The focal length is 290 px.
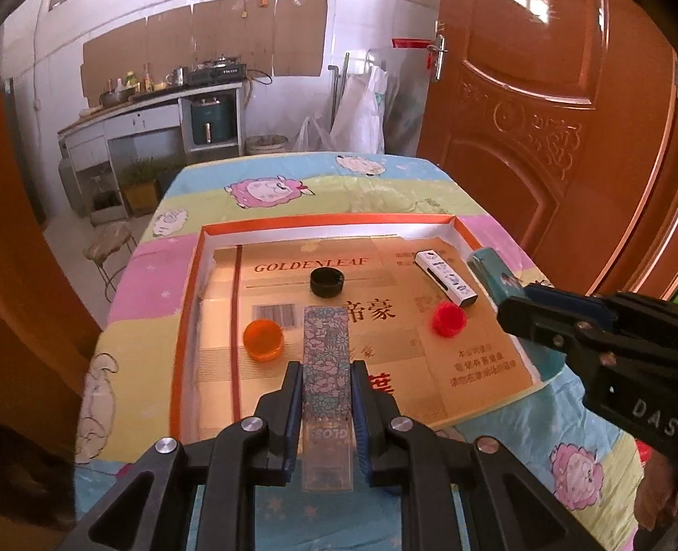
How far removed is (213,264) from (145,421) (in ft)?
0.553

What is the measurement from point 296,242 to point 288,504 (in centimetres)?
25.2

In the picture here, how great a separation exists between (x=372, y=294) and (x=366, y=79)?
1386 mm

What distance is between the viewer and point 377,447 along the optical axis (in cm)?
7.1

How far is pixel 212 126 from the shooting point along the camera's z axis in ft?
4.484

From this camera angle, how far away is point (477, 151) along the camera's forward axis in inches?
28.50

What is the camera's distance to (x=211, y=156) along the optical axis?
147.2 cm

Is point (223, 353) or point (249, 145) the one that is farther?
point (249, 145)

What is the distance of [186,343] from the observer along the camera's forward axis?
18.6 cm

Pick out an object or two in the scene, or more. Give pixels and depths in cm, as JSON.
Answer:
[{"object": "cartoon sheep cloth", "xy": [285, 190], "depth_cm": 41.1}, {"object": "orange cap", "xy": [262, 339], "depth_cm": 19.7}, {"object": "flat floral-patterned box", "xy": [325, 366], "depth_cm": 11.2}, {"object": "black cap", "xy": [327, 281], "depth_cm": 25.6}, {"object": "red cap", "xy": [449, 320], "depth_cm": 23.3}, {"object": "white printed box", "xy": [444, 278], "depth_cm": 26.9}]

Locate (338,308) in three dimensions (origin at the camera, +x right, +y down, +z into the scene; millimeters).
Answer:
(0, 15, 129)

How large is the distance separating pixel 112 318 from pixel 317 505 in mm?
245

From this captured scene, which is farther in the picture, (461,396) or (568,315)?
(461,396)

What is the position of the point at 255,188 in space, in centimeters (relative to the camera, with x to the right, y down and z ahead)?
(-12.7, -13.6, 41.3)

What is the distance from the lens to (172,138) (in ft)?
4.795

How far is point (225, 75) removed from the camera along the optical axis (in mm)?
1117

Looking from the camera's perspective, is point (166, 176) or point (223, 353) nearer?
point (223, 353)

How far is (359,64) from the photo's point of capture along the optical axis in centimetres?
163.8
